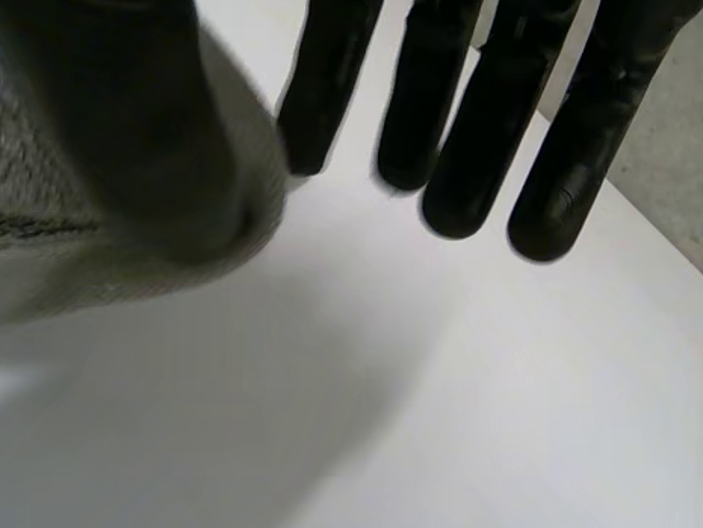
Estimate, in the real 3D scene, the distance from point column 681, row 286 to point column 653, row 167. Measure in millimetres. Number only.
125

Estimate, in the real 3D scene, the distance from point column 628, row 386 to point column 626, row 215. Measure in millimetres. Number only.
260

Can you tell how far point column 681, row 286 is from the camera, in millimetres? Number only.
519

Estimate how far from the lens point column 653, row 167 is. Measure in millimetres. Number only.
571

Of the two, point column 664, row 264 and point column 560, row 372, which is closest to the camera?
point column 560, row 372

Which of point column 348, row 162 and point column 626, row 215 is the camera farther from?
point column 626, row 215

